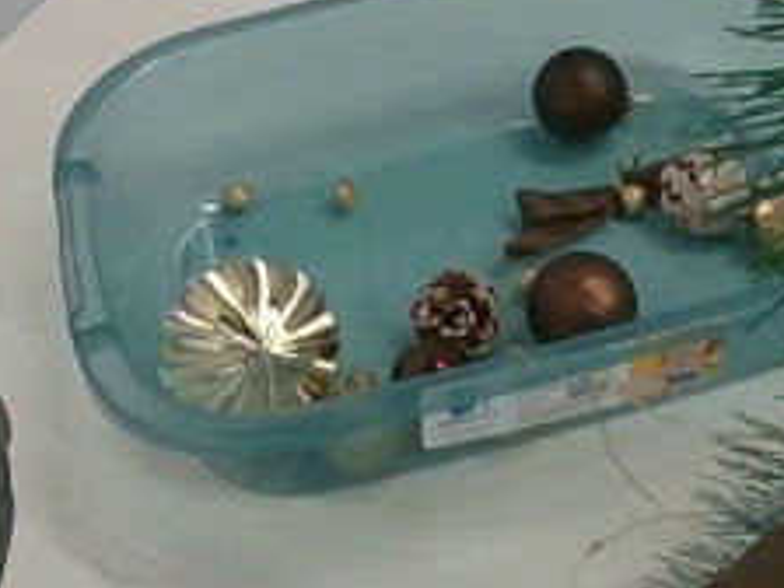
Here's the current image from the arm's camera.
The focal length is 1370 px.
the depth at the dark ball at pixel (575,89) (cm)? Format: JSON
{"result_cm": 67.4}

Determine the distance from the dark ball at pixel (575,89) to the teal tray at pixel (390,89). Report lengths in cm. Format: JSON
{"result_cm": 9.3}

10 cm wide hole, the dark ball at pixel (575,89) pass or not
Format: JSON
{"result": true}

